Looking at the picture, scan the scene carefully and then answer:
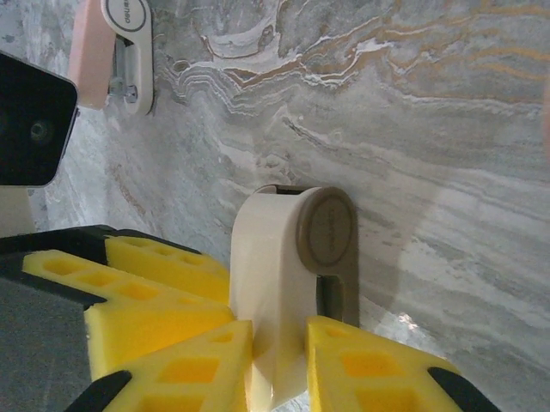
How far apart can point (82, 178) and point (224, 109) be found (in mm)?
256

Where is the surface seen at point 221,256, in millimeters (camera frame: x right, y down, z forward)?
(-27, 25, 167)

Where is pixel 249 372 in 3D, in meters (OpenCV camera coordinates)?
(-0.007, 0.042, 0.084)

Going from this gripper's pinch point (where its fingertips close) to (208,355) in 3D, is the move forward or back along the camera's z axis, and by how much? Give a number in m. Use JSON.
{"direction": "back", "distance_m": 0.022}

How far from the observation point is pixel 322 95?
11.0 centimetres

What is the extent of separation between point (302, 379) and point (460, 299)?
4.8cm

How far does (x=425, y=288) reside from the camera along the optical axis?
0.303 feet

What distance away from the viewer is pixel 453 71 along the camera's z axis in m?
0.081

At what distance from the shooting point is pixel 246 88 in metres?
0.137

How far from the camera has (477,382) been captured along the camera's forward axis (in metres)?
0.086

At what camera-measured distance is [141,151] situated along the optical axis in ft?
0.724

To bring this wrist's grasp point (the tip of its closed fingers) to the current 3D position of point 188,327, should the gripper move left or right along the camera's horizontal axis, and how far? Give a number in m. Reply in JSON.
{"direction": "left", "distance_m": 0.025}

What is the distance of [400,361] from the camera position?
2.59 inches

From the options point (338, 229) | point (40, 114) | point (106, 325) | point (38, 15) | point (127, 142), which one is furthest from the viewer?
point (38, 15)

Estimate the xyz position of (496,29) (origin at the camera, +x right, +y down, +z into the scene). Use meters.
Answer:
(0.049, -0.039, 0.073)

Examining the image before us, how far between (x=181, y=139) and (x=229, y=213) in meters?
0.054

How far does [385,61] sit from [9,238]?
13.5 cm

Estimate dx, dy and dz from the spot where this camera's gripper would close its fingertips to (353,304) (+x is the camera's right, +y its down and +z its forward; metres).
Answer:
(0.024, -0.004, 0.014)

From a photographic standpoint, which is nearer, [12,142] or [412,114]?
[412,114]

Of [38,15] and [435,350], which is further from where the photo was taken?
[38,15]

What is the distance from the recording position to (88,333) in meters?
0.079

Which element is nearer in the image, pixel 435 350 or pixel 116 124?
pixel 435 350

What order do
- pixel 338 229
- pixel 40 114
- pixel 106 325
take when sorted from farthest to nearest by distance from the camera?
pixel 40 114 → pixel 338 229 → pixel 106 325

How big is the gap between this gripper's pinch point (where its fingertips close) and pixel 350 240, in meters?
0.035

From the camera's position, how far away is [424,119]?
0.087 m

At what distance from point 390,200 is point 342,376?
53mm

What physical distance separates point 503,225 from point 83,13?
207mm
